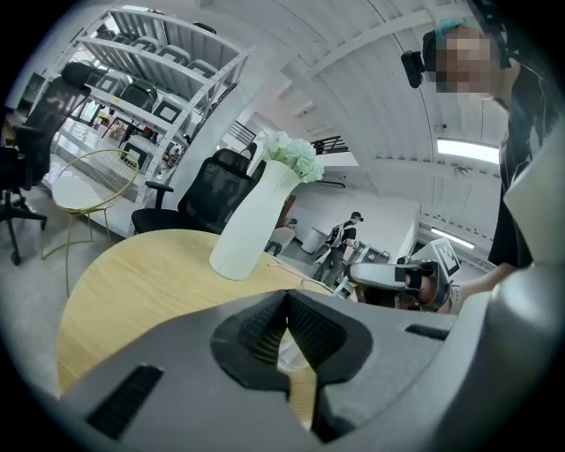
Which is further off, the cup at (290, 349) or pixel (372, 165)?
pixel (372, 165)
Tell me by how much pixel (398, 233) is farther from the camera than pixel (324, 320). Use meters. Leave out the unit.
2.46
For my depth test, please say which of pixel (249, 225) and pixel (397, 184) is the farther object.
pixel (397, 184)
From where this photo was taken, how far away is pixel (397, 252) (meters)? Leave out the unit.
2.42
